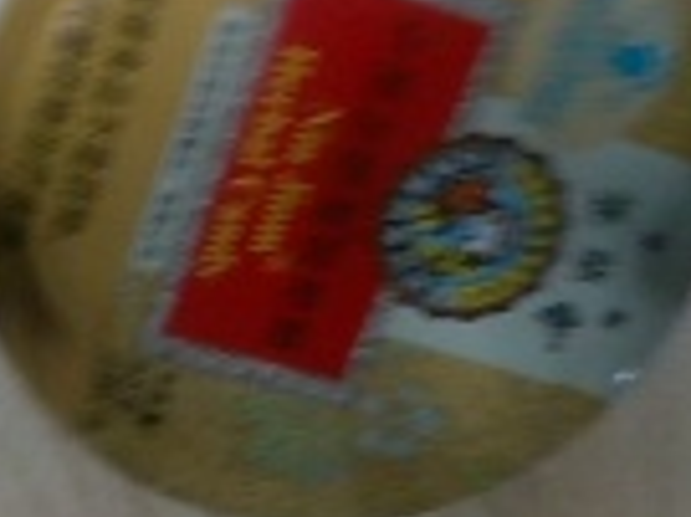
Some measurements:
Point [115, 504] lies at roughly 13.7 centimetres from the camera.
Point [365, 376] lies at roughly 10.7 centimetres from the camera.
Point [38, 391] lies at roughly 10.3 centimetres from the camera.
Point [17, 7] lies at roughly 8.6 centimetres from the camera.
